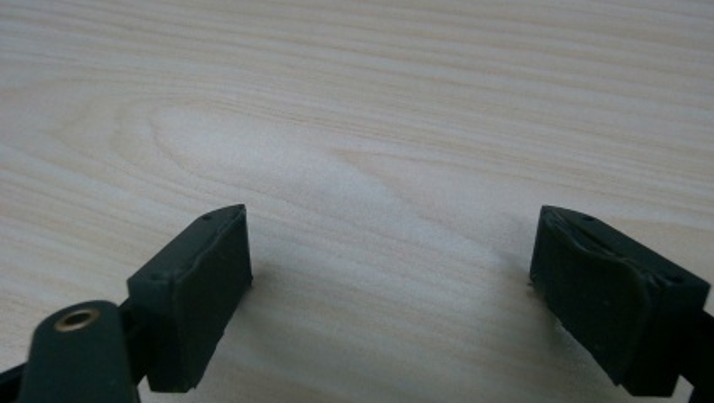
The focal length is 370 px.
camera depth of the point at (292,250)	10.8 centimetres
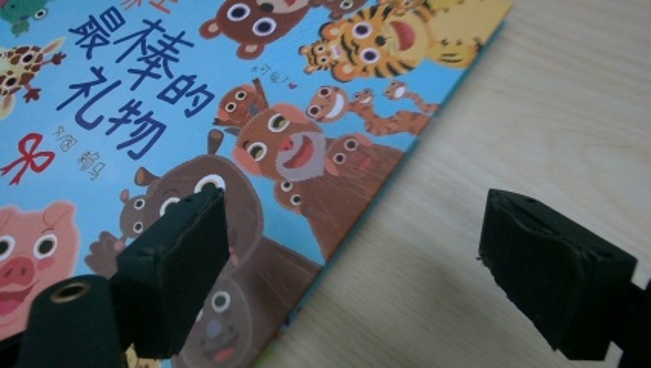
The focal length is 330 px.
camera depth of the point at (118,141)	14.4 centimetres
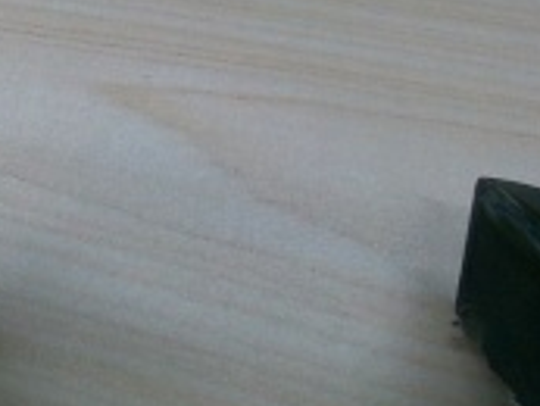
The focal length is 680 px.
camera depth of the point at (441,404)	10.5 centimetres
